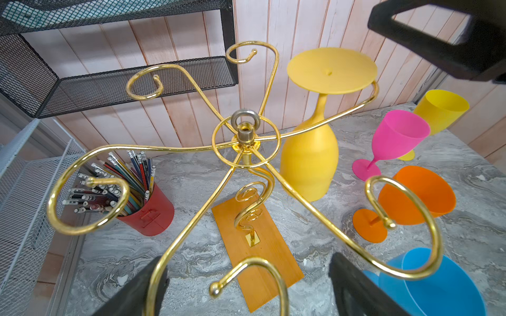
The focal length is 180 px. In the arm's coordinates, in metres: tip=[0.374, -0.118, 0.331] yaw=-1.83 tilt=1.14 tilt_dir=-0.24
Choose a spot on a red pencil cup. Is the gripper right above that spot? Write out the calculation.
Red pencil cup: pixel (150, 221)
Going straight down, the gripper lands at: (253, 302)
Offset right in the picture ≈ -0.212 m
Offset up in the picture ≈ 0.128 m
Picture right, in the arm's axes = (cos(yaw), sin(yaw)) = (cos(-1.83), sin(-1.83)) = (-0.256, -0.967)
Picture up, in the arm's axes = (-sin(yaw), cos(yaw)) = (0.967, -0.256)
Move = offset right × picture right + offset up × picture up = -0.212 × (-0.256, -0.967) + 0.128 × (0.967, -0.256) = (0.178, 0.172) m
New position = tip + move = (0.374, -0.118) + (0.178, 0.172) = (0.552, 0.054) m
Distance to move = √(0.178² + 0.172²) = 0.248 m
Lined up (within 0.02 m)? 0.248 ≥ 0.02, so no
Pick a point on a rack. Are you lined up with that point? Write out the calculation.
Rack: pixel (44, 94)
Going straight down, the gripper lands at: (253, 302)
Offset right in the picture ≈ -0.346 m
Offset up in the picture ≈ 0.261 m
Picture right, in the arm's axes = (cos(yaw), sin(yaw)) = (cos(-1.83), sin(-1.83)) = (-0.256, -0.967)
Picture up, in the arm's axes = (-sin(yaw), cos(yaw)) = (0.967, -0.256)
Move = offset right × picture right + offset up × picture up = -0.346 × (-0.256, -0.967) + 0.261 × (0.967, -0.256) = (0.341, 0.268) m
New position = tip + move = (0.374, -0.118) + (0.341, 0.268) = (0.715, 0.150) m
Distance to move = √(0.341² + 0.268²) = 0.434 m
Lined up (within 0.02 m)? 0.434 ≥ 0.02, so no
